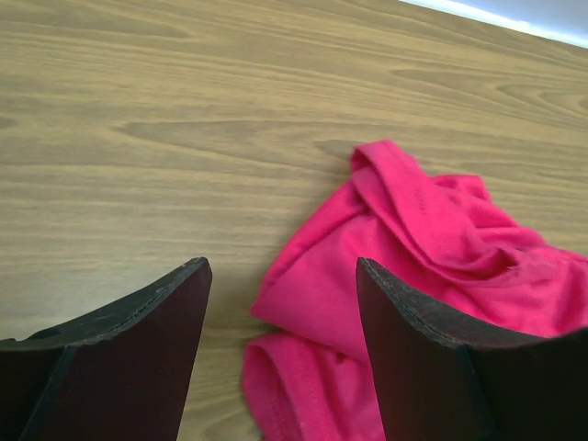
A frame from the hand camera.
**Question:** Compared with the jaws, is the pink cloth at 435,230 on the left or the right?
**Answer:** Right, that's it.

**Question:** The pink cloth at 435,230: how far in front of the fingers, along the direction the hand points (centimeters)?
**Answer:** The pink cloth at 435,230 is 4.0 centimeters ahead.

